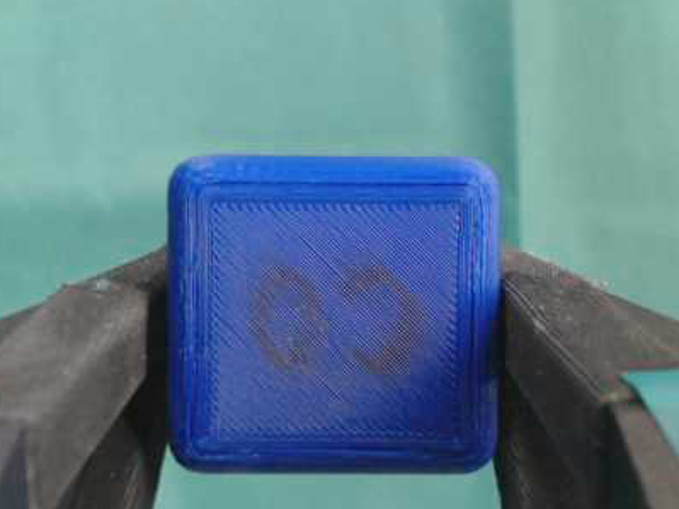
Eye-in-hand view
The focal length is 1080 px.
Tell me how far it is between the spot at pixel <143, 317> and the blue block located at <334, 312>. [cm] 2.4cm.
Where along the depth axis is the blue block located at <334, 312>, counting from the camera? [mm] 138mm.
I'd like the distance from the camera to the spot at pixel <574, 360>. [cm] 11.4cm.
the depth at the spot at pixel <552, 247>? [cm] 41.8cm.
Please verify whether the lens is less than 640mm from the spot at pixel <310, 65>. Yes.
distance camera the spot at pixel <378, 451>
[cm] 13.9cm.
